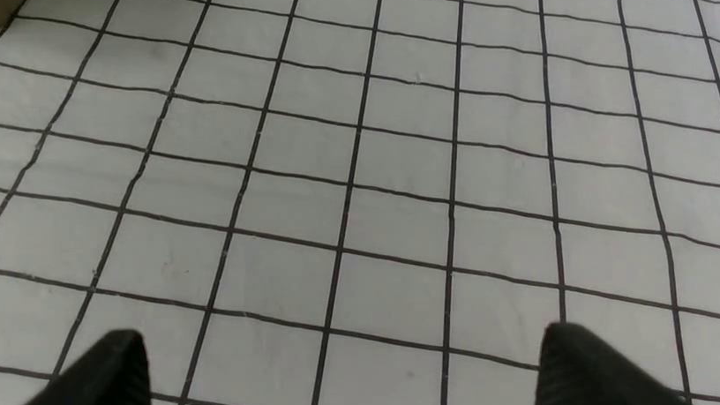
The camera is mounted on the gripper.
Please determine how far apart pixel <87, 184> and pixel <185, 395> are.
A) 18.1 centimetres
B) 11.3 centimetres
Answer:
B) 11.3 centimetres
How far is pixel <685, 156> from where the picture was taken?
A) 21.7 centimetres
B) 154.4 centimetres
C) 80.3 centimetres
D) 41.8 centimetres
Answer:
D) 41.8 centimetres
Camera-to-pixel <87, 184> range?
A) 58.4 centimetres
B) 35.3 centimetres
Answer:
B) 35.3 centimetres
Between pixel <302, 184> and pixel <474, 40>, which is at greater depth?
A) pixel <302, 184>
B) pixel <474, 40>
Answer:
B) pixel <474, 40>
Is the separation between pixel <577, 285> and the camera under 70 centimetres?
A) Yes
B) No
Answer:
A) Yes
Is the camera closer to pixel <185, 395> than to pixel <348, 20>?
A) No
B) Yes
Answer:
B) Yes
